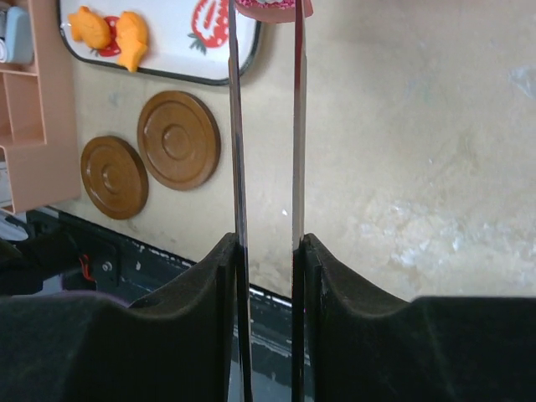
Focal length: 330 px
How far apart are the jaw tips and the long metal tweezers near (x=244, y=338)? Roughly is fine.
0.04 metres.
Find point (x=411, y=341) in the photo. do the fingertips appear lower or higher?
Higher.
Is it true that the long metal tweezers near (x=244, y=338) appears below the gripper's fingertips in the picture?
Yes.
